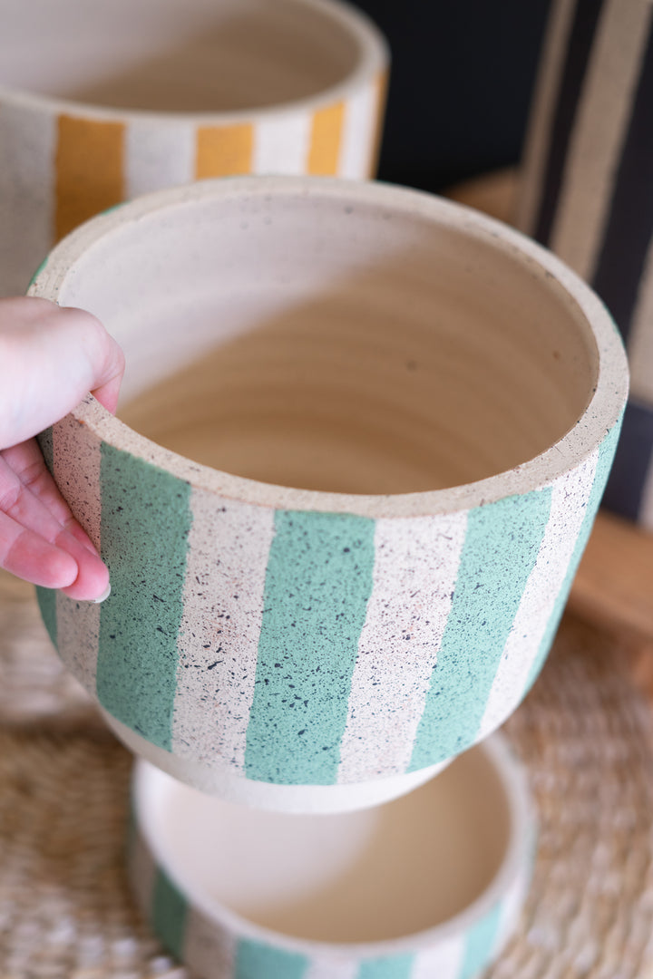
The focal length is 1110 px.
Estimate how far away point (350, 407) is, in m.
0.488
